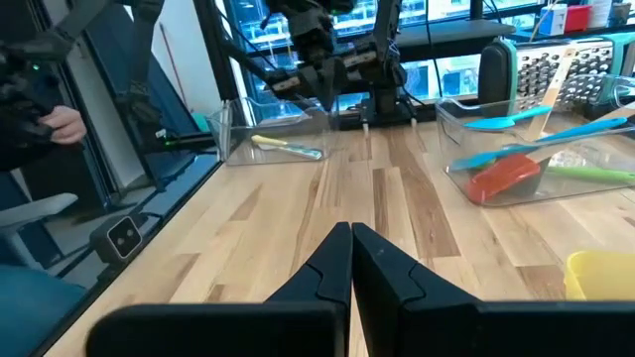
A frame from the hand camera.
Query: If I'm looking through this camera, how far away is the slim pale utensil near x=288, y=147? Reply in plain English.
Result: It's about 0.69m away.
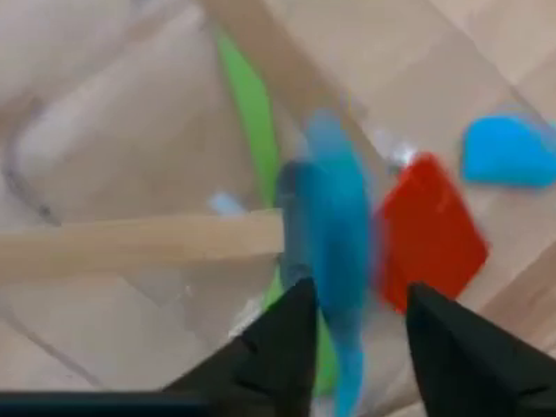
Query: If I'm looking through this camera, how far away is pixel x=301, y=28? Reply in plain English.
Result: It's about 0.24m away.
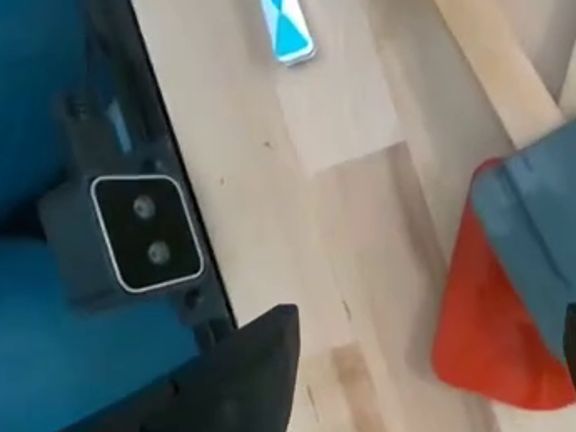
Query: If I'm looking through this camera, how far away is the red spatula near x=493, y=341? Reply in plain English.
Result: It's about 0.18m away.
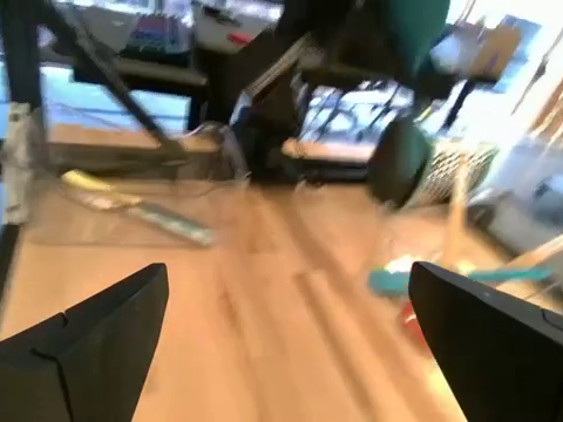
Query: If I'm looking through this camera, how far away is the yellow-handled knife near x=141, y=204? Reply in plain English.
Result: It's about 0.52m away.
